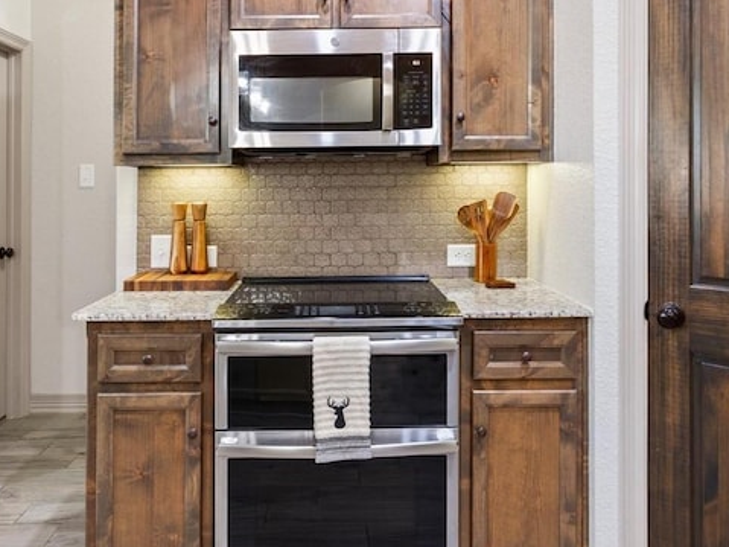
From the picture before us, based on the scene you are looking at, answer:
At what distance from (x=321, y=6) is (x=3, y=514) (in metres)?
2.30

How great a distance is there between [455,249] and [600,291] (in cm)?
81

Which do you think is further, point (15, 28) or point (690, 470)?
point (15, 28)

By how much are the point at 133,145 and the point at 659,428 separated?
75.4 inches

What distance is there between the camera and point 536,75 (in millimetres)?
2314

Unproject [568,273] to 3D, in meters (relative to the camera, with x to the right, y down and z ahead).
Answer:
(0.68, 0.00, 2.26)

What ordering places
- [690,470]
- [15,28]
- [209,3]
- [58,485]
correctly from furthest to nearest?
[15,28]
[58,485]
[209,3]
[690,470]

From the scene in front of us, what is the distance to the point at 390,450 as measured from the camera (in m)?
2.03

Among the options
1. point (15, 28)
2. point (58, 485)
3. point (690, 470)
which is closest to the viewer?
point (690, 470)

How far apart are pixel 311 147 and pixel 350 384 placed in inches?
32.5

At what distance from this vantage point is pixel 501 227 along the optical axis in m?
2.54

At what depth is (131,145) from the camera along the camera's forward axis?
2389 mm

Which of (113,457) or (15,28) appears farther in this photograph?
(15,28)

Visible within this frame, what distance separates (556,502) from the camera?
6.84ft

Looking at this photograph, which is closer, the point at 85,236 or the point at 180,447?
the point at 180,447

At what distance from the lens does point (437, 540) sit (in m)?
2.08

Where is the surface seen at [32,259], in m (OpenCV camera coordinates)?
(-1.89, -0.08, 4.02)

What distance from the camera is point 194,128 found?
238 centimetres

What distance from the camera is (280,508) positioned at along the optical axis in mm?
2071

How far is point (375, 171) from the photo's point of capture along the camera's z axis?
2.74m

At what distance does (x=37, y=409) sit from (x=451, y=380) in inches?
118

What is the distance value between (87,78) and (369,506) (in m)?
3.03

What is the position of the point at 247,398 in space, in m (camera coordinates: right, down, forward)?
(-0.34, 0.36, 2.05)
